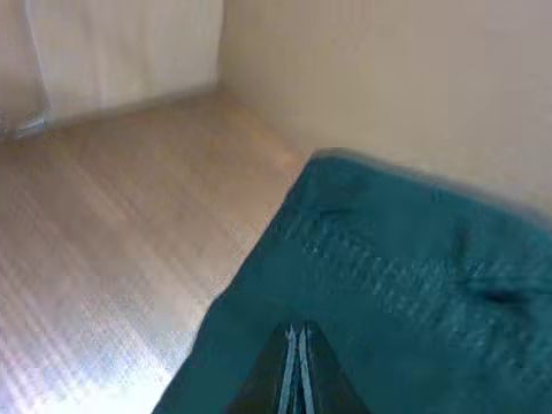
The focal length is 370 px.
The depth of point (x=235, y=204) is 21.3 cm.
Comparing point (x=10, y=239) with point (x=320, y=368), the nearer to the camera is point (x=320, y=368).
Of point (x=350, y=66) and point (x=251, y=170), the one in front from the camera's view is point (x=350, y=66).
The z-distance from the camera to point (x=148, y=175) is 21.5 cm.
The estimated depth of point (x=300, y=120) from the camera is 23.4 cm.
